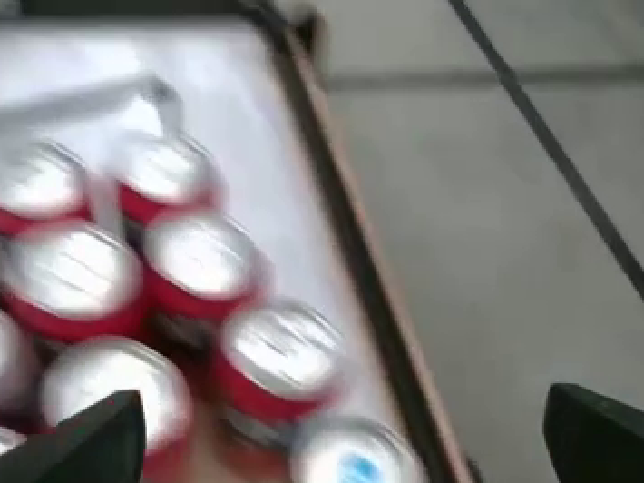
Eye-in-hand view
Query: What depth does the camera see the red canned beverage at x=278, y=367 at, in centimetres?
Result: That's 28.0 cm.
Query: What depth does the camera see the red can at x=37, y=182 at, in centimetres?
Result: That's 31.6 cm.
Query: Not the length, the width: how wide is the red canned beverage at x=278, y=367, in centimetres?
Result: About 5.9 cm across.
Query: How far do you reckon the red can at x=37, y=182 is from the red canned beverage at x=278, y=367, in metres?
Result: About 0.166 m, straight-line.
